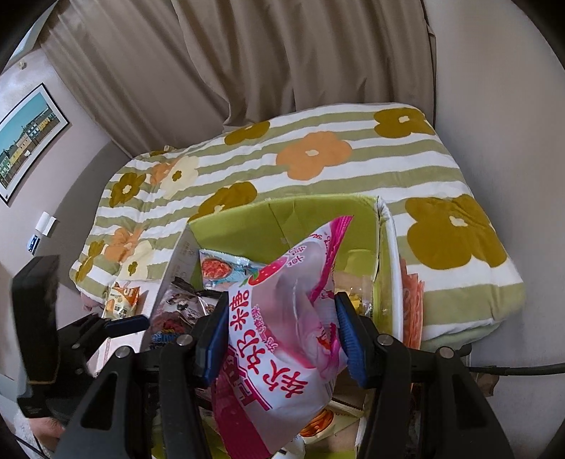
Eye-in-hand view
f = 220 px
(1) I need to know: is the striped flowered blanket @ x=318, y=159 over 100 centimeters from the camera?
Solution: no
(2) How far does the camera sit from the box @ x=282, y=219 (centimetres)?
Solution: Close to 26.1 centimeters.
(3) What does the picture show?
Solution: A black gripper holds a shiny pink and white packet above an open box of packets, with a striped flowered cover behind it.
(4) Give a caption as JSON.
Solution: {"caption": "A black gripper holding a shiny pink and white packet over an open box"}
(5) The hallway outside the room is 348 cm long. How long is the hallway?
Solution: The hallway is 348 cm long.
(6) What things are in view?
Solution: There is a black gripper, a pink and white packet, an open box of packets, a striped flowered cover, a curtain and a framed picture.
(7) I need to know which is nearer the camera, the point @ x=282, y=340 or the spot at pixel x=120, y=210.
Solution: Pretty sure it's the point @ x=282, y=340.
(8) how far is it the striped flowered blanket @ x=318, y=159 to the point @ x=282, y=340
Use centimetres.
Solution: The distance is about 75.2 centimeters.
